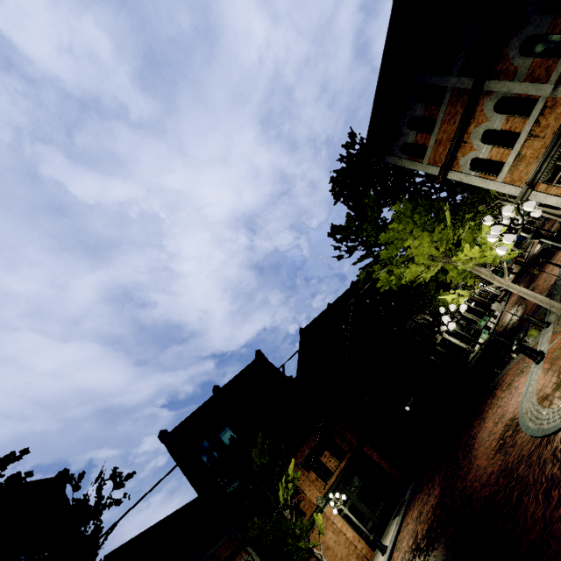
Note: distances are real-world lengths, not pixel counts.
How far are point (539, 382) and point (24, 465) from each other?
355ft

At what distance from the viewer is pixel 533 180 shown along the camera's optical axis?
9828 mm

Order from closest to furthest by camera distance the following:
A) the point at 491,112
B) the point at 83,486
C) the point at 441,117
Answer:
the point at 491,112 → the point at 441,117 → the point at 83,486

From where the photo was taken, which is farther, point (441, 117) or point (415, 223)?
point (415, 223)

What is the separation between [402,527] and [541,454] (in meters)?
12.3

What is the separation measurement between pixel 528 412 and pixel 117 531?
4287 inches

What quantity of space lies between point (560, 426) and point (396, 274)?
24.4ft

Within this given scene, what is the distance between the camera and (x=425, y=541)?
11.2m

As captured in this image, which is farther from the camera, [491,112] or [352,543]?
[352,543]

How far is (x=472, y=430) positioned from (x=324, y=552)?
466 inches

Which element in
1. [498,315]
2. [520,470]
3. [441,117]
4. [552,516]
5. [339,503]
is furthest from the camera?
[498,315]

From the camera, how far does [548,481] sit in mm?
6320

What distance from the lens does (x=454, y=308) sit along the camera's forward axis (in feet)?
38.3

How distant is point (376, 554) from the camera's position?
16.7 metres

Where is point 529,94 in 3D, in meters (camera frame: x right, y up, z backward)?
(7.86, 5.89, -8.87)

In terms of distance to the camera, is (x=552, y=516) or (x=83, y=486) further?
(x=83, y=486)

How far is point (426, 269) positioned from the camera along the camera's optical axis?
42.6 ft

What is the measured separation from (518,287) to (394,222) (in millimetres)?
5480

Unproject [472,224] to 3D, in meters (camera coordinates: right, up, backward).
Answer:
(13.51, 3.93, -19.78)

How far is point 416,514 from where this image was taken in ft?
47.1

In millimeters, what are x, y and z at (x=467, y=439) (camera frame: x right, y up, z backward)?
(9132, -7763, -13688)

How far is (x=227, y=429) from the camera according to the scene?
886 inches

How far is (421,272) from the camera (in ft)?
42.5
